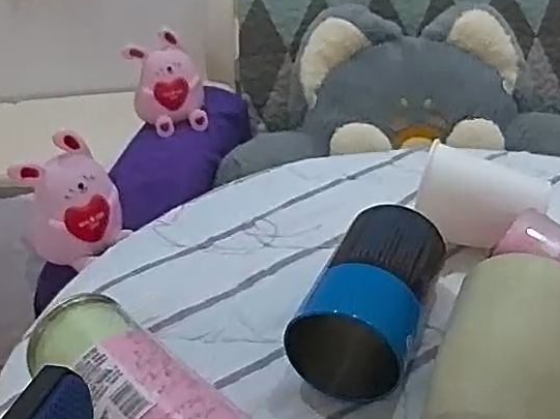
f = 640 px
**Question:** Cropping slivers off the image's upper edge, which object is lost sooner, the blue-and-black metal cup at pixel (356, 326) or the white paper cup at pixel (471, 195)?
**Answer:** The white paper cup.

**Question:** Scanning the image from right to left, is the white paper cup at pixel (471, 195) passed before the blue-and-black metal cup at pixel (356, 326)?
**Answer:** Yes.

**Question:** If the blue-and-black metal cup at pixel (356, 326) slides right in the image, does the sideways gap between it and the white paper cup at pixel (471, 195) get smaller?
**Answer:** Yes.

**Question:** Would the blue-and-black metal cup at pixel (356, 326) have a smaller row number than the white paper cup at pixel (471, 195) in an image array where row 0 is the top?
**Answer:** No.

